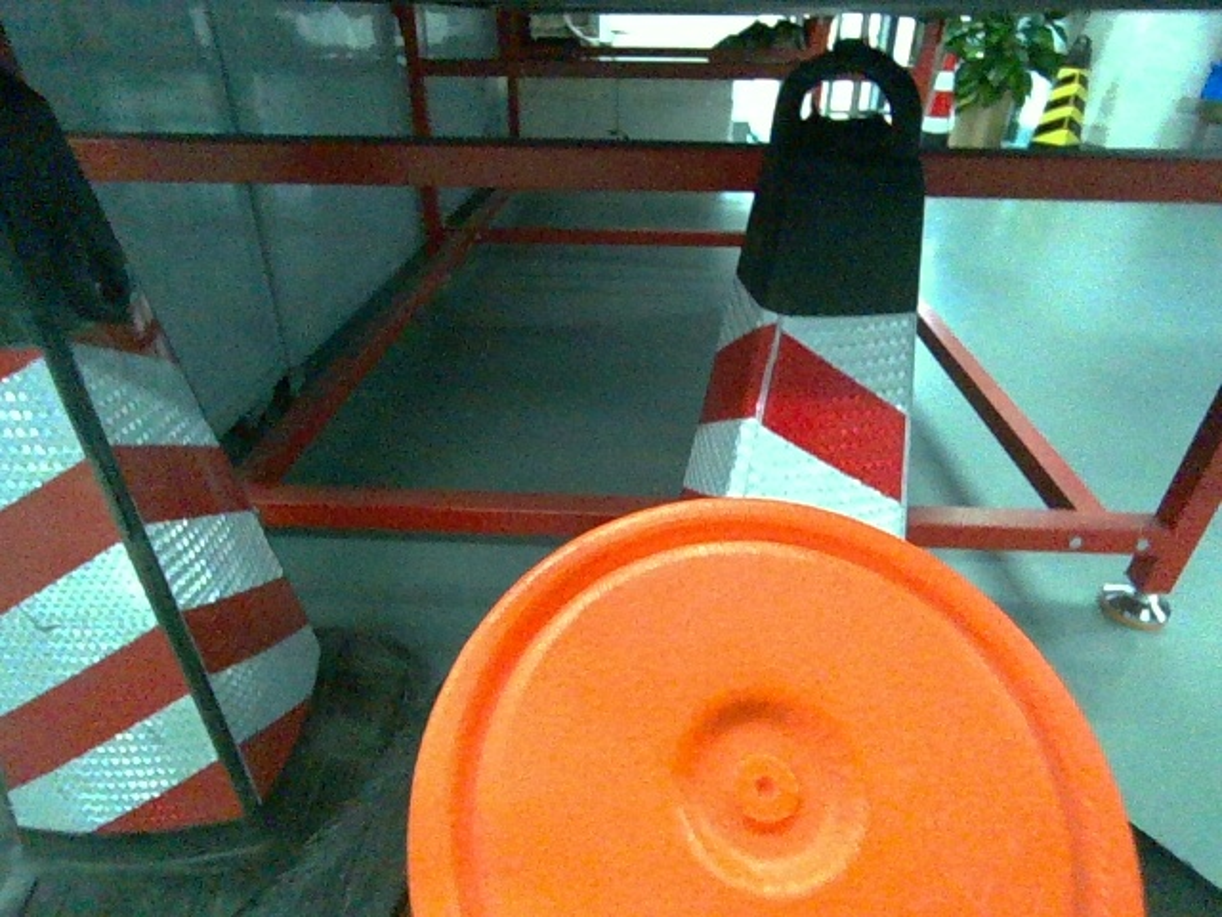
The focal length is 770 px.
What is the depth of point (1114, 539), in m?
0.933
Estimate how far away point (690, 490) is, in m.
0.640
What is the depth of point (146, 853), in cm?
62.3
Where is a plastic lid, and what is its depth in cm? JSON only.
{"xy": [776, 734], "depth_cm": 6.8}
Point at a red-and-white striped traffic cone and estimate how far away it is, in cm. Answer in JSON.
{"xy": [814, 308], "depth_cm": 49.1}
